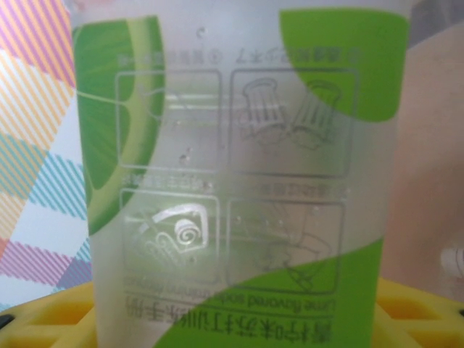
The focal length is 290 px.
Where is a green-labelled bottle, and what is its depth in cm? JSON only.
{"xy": [239, 181], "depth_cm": 5.3}
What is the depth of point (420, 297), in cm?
6.8
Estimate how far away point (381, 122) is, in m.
0.051
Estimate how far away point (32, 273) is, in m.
0.446
